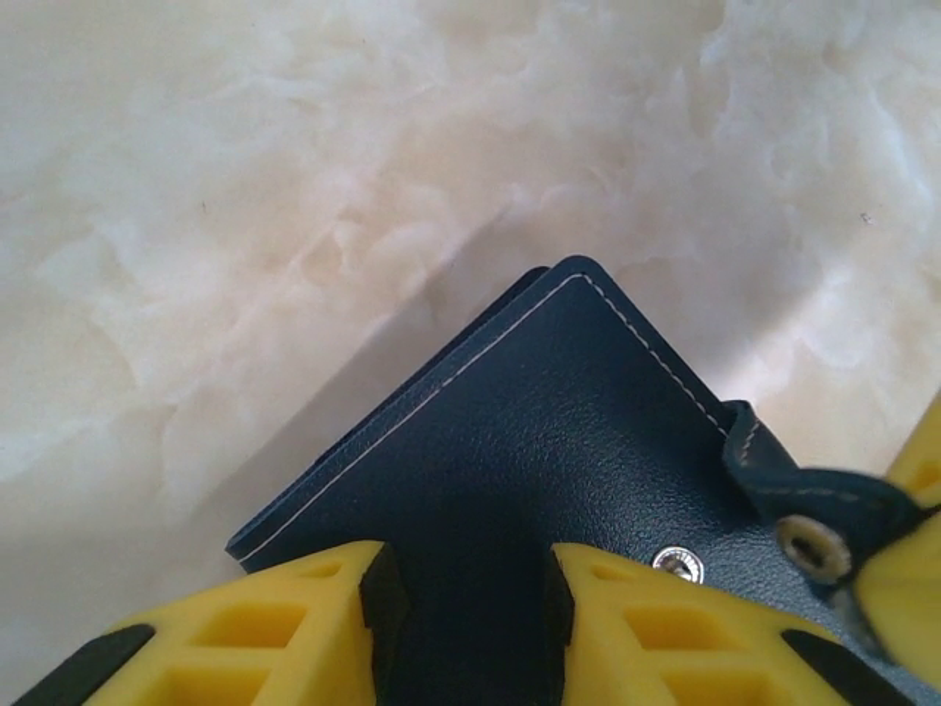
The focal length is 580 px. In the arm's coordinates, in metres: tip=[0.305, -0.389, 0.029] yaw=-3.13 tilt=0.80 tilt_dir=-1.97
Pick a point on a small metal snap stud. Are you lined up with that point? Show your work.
Small metal snap stud: at (674, 559)
Going straight down, the gripper lands at: (460, 567)
Gap right in the picture ≈ 0.037 m
Gap up in the picture ≈ 0.001 m
Picture right, in the arm's axes = (cos(yaw), sin(yaw)) = (cos(-3.13), sin(-3.13)) = (-1.000, -0.012)
Picture up, in the arm's axes = (-sin(yaw), cos(yaw)) = (0.012, -1.000)
Move = gap right × picture right + gap up × picture up = 0.037 × (-1.000, -0.012) + 0.001 × (0.012, -1.000) = (-0.037, -0.001) m
New position = tip + move = (0.305, -0.389) + (-0.037, -0.001) = (0.268, -0.390) m
Length of the move = √((-0.037)² + (-0.001)²) = 0.037 m
Lined up (within 0.02 m)? 0.037 ≥ 0.02, so no
